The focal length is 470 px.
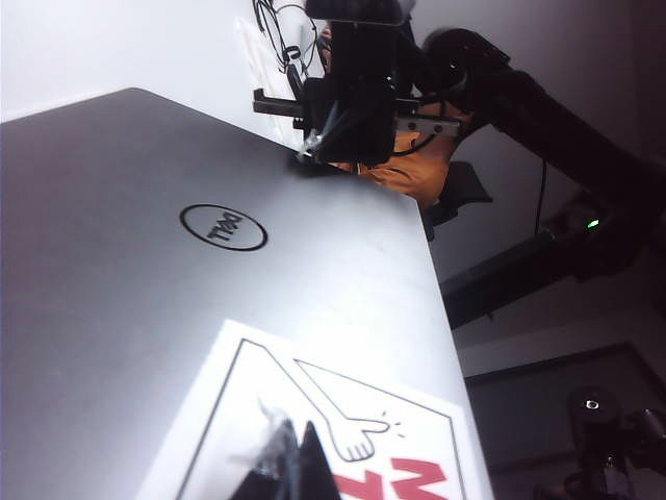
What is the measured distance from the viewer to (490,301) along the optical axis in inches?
21.60

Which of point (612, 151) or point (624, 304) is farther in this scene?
point (624, 304)

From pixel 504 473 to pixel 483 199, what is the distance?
5.348ft

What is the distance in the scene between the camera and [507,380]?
2.751 meters

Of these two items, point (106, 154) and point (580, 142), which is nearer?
point (106, 154)

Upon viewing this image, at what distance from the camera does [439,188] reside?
1209 millimetres

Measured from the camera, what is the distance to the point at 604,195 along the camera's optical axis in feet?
1.627

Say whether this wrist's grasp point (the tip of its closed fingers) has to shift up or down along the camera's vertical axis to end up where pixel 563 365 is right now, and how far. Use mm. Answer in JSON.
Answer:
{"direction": "down", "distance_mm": 625}

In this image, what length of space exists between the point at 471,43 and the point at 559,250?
23.5 centimetres

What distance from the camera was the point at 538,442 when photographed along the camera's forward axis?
8.066 ft

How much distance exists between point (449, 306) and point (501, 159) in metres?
1.957

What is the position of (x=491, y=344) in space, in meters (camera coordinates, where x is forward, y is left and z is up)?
(2.994, -0.947, -0.588)

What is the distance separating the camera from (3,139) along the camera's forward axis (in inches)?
8.79

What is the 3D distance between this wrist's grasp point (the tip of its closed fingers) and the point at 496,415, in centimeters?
279.2

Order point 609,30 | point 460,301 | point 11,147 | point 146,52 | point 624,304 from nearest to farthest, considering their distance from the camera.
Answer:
point 11,147
point 146,52
point 460,301
point 609,30
point 624,304

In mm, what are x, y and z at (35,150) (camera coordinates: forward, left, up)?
(225, 145, 48)

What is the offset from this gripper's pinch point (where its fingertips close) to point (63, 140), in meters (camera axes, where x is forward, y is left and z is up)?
(0.148, 0.133, 0.095)

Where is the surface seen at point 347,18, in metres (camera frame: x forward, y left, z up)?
(0.323, -0.003, 0.158)

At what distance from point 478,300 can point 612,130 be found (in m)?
2.296

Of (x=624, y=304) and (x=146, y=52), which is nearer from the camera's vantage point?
(x=146, y=52)

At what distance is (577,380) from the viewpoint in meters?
2.686

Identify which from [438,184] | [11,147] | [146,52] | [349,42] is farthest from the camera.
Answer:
[438,184]

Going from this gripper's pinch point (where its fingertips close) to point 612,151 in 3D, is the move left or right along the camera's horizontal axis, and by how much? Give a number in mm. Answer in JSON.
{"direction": "right", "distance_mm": 284}

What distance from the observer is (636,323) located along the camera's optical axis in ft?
9.578

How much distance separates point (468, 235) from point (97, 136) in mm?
2400

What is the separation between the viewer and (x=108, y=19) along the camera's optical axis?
35.9 centimetres

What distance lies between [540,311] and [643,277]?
63.4 cm
